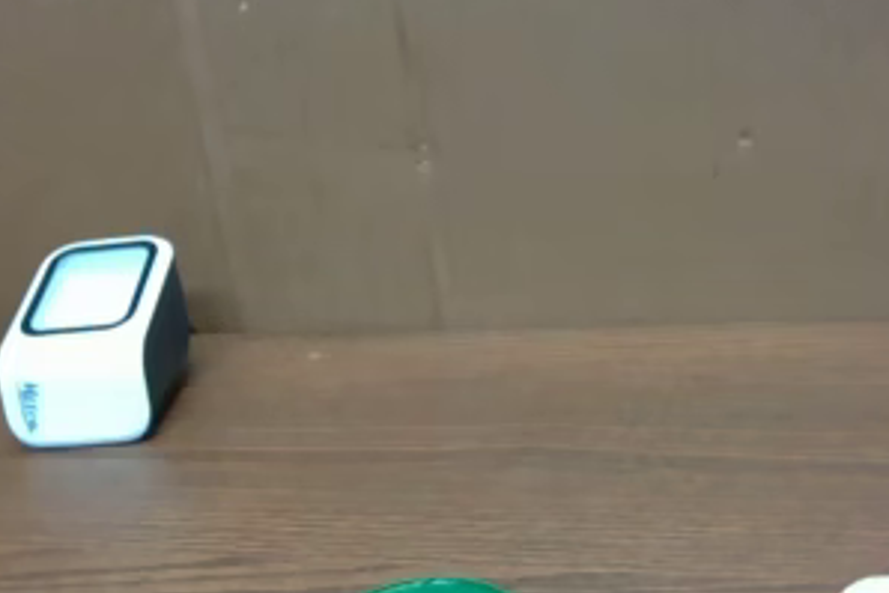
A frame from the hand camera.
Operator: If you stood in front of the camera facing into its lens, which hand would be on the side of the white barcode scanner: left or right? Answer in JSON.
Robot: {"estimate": "right"}
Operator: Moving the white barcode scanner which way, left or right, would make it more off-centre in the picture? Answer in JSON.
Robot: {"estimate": "left"}
